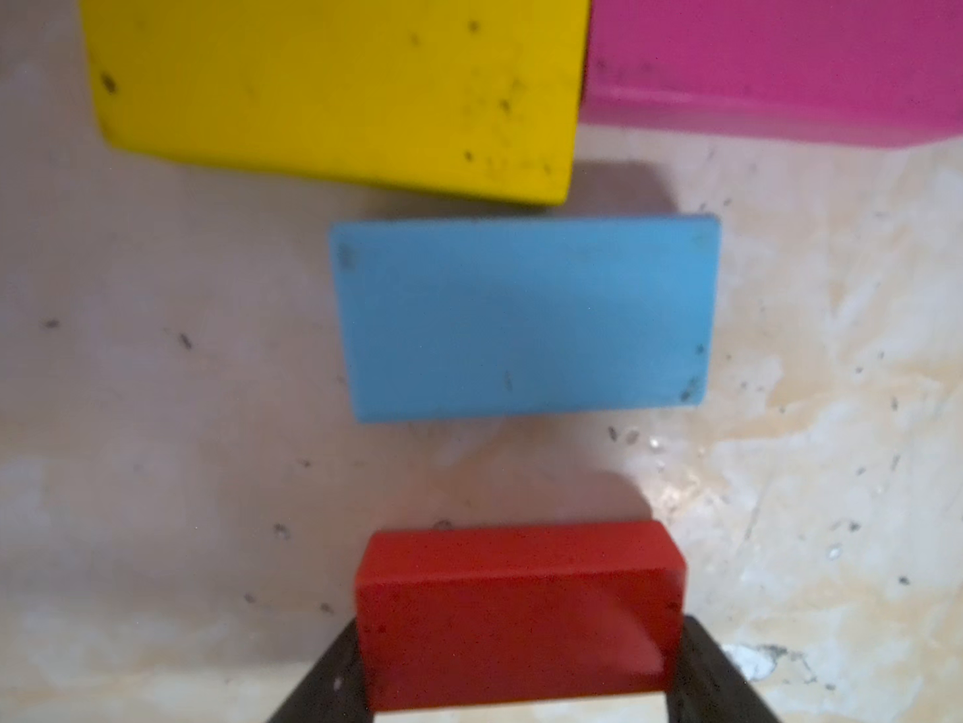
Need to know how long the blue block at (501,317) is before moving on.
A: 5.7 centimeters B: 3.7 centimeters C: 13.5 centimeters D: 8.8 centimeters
A: 5.7 centimeters
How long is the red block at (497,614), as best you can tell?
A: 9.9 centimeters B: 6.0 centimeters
B: 6.0 centimeters
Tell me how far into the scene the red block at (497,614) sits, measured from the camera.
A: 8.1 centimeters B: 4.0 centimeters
A: 8.1 centimeters
